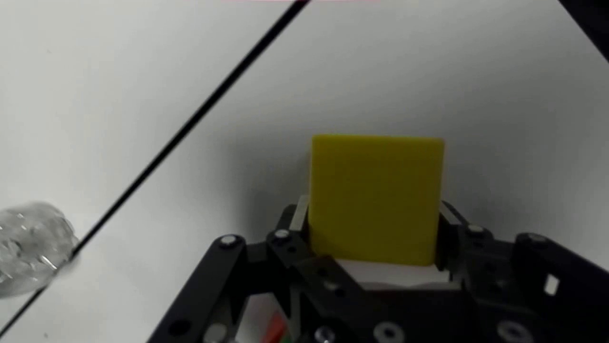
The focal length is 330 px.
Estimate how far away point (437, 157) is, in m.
0.130
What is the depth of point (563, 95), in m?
0.196
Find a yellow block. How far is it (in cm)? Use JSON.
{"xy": [375, 173], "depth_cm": 13.5}
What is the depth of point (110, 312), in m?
0.327
